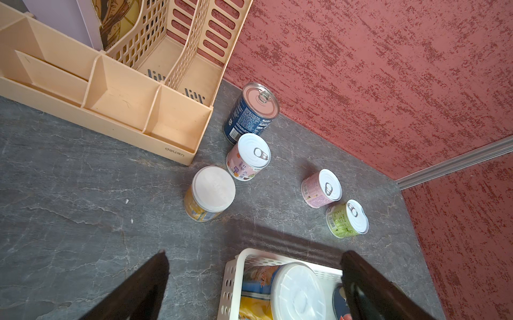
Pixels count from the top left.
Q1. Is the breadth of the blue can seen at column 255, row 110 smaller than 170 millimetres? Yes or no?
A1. Yes

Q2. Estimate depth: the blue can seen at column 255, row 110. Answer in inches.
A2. 13.4 inches

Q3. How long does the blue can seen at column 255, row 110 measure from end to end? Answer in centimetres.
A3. 13.3 centimetres

